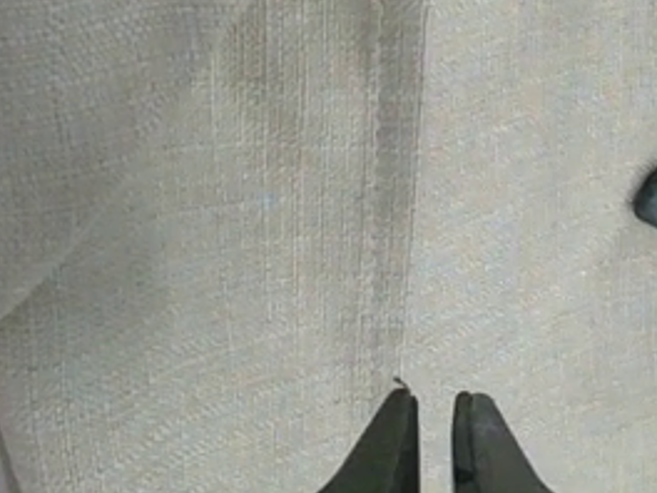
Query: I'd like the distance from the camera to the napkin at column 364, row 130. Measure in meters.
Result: 0.190 meters
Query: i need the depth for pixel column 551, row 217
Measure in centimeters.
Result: 22.7 centimeters
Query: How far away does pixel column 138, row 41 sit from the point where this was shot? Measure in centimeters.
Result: 15.4 centimeters
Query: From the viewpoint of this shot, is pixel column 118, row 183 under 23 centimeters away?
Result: Yep
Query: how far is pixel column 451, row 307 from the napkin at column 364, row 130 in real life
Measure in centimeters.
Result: 4.7 centimeters
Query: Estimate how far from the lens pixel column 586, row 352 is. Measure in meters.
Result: 0.248 meters
